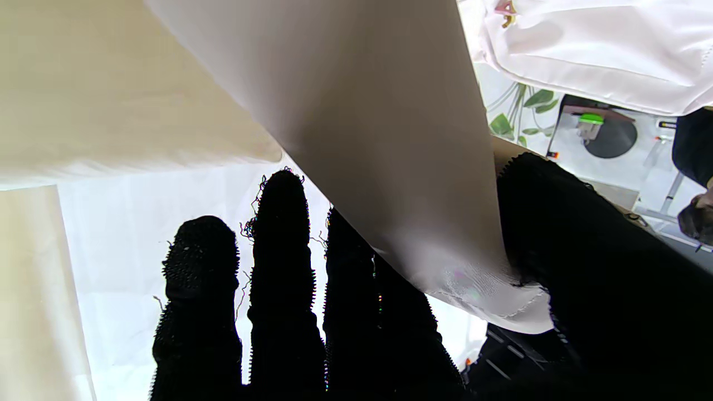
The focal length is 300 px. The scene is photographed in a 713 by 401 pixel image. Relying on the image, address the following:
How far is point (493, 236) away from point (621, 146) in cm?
310.5

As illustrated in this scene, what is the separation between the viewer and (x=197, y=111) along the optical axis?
14.90 inches

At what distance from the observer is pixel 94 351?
37.1 centimetres

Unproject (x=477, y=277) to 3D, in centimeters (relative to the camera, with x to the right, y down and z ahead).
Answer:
(3.8, 2.3, 9.3)

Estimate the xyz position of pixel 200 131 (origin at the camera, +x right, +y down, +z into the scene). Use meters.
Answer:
(-0.191, -0.087, 0.384)

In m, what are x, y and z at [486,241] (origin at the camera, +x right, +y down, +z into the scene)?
(0.039, 0.012, 0.088)

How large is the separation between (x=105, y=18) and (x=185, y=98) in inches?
4.05

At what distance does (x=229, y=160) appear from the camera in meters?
0.411

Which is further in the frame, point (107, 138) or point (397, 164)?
point (107, 138)

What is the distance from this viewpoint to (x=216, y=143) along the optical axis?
39.7 centimetres

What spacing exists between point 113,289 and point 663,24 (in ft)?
2.271

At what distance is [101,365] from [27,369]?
0.070 metres

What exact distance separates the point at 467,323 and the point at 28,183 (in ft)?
4.084

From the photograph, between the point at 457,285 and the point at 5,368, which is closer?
the point at 457,285

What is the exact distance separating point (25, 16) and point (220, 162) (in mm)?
222

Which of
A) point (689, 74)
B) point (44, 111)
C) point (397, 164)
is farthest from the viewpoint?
point (689, 74)

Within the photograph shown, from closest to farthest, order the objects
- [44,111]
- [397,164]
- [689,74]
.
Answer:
[397,164], [44,111], [689,74]

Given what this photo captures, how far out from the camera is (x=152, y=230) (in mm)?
386

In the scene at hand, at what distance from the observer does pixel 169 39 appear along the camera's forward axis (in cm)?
35.1

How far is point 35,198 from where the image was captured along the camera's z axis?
0.311 m

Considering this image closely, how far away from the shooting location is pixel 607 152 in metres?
2.463

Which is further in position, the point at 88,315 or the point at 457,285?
the point at 88,315

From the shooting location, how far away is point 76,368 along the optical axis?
362 millimetres
